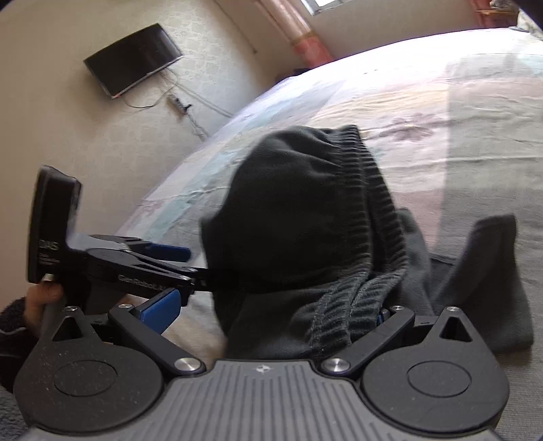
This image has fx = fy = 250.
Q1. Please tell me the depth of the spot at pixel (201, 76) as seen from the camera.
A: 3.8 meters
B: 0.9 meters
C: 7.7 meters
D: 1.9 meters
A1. D

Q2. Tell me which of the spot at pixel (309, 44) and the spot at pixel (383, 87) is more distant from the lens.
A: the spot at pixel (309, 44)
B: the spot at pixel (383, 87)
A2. A

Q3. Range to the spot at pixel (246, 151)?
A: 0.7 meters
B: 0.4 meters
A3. A

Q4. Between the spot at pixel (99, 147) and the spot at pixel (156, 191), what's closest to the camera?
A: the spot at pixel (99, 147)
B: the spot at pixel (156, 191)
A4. B

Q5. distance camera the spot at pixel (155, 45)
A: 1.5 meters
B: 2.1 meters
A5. A

